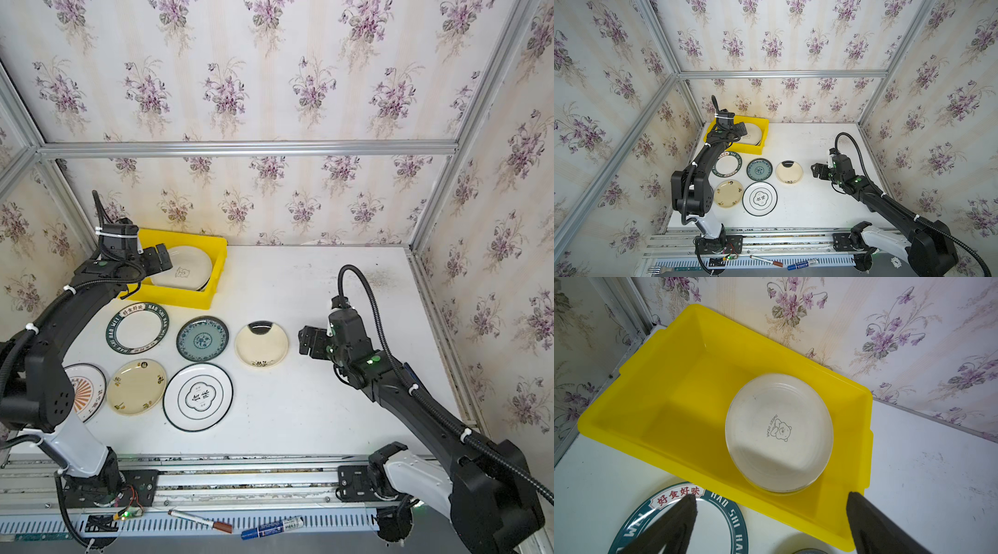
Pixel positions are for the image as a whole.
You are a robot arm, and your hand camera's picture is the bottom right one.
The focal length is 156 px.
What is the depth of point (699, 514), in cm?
24.6
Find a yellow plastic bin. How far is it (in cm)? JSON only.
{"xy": [669, 389], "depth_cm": 29.2}
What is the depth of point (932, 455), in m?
0.39
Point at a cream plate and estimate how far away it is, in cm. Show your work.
Pixel: (778, 433)
Endpoints: (725, 433), (833, 433)
Span in pixels = 833 − 725 = 108 px
Real span ≈ 19.5 cm
Depth = focal length × real span ÷ span in pixels = 156 × 19.5 ÷ 108 = 28.2 cm
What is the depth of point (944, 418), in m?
0.47
